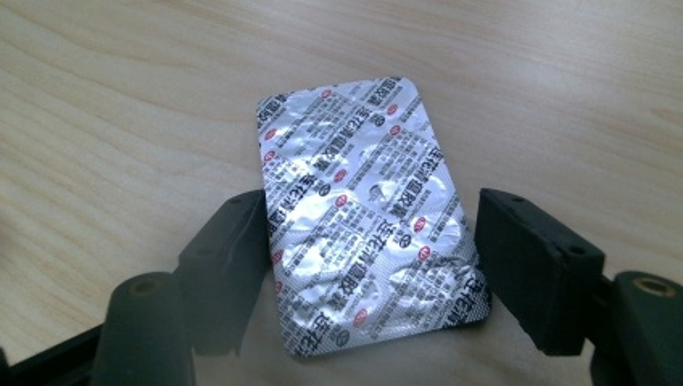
From the camera, how far is pixel (495, 42)? In centimeters, please.

14.5

Is a silver foil blister pack in the frame?

yes

Looking at this photo, what's the depth of pixel (160, 118)? In centimeters, please.

13.0

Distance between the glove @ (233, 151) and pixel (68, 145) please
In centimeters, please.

not in the image

